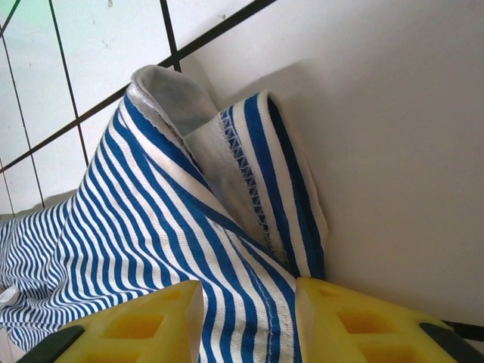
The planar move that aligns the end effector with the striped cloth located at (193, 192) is 1.7 centimetres left and 2.9 centimetres up.
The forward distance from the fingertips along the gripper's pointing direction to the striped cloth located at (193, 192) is 1.4 centimetres.
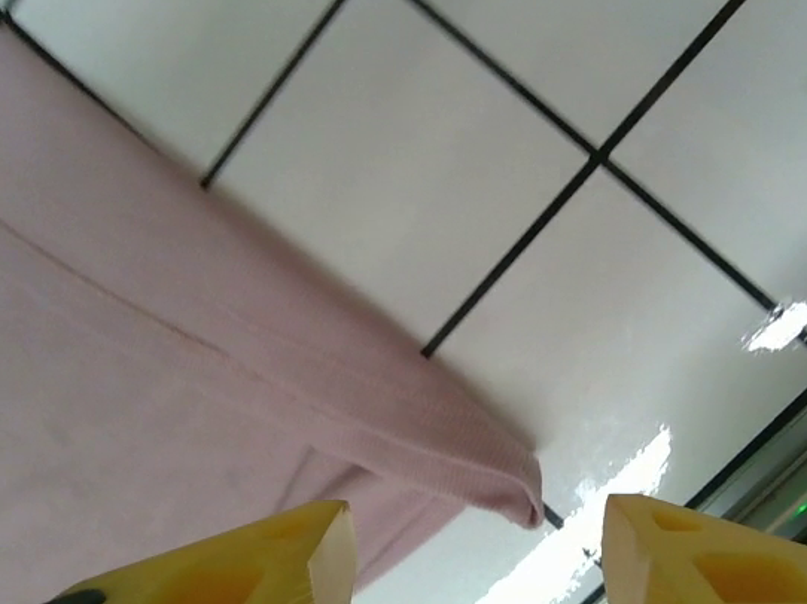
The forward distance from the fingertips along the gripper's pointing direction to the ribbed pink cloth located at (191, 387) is 11.5 centimetres.
